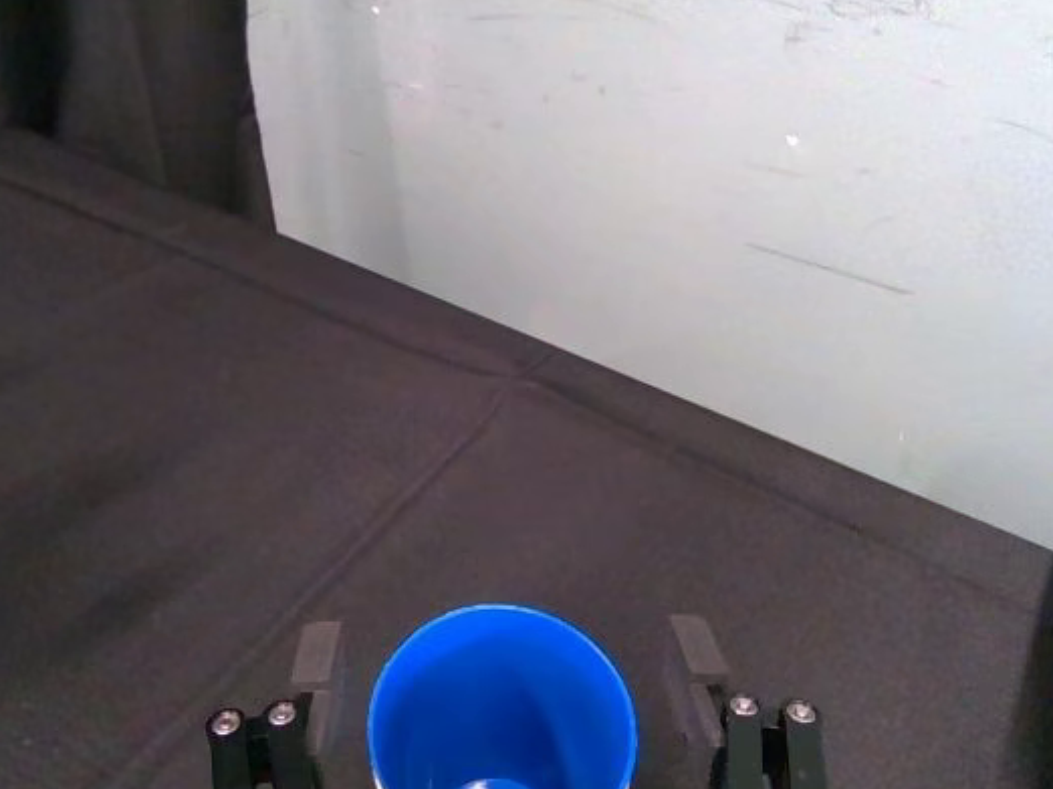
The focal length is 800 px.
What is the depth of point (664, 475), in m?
0.375
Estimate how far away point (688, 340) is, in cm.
71.4
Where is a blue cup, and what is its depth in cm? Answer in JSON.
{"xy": [497, 707], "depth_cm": 22.6}
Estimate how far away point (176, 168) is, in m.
0.817
